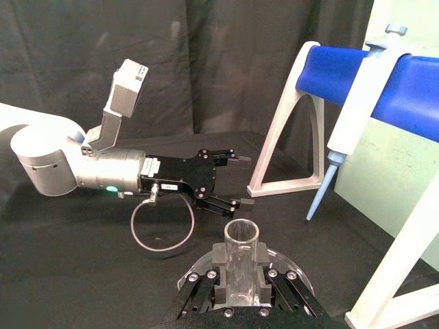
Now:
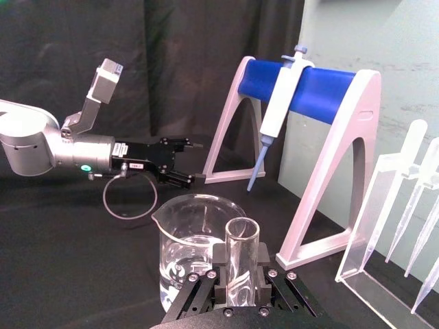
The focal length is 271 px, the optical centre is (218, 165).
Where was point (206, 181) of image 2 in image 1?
[254, 196]
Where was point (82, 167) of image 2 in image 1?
[108, 188]
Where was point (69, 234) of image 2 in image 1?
[96, 262]
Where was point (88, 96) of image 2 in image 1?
[106, 109]
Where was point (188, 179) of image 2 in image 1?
[232, 207]
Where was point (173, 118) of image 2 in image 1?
[219, 113]
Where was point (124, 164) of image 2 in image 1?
[155, 185]
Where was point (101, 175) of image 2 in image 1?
[131, 193]
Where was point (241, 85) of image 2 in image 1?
[301, 79]
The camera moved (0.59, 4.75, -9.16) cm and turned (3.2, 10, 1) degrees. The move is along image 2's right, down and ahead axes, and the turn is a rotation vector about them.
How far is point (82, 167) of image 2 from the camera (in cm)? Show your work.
Match in image 1: (108, 188)
Lens distortion: small
Corrected for the turn = (108, 188) rotated by (-3.2, -10, -1) degrees = (48, 209)
Shift in y = 209 - 167 = 42 px
Pixels from centre = 209 - 165 = 44 px
Depth = (focal length · move down - pixels from centre · move ahead) / shift = (271 · 4.75 - 44 · (-9.16)) / 42 = (1287.25 - (-403.04)) / 42 = 1690.29 / 42 = 40.2 cm
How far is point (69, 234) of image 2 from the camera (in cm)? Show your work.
Match in image 1: (96, 262)
Lens distortion: small
Corrected for the turn = (96, 262) rotated by (-3.2, -10, -1) degrees = (32, 294)
Shift in y = 294 - 234 = 60 px
Pixels from centre = 294 - 165 = 129 px
Depth = (focal length · move down - pixels from centre · move ahead) / shift = (271 · 4.75 - 129 · (-9.16)) / 60 = (1287.25 - (-1181.64)) / 60 = 2468.89 / 60 = 41.1 cm
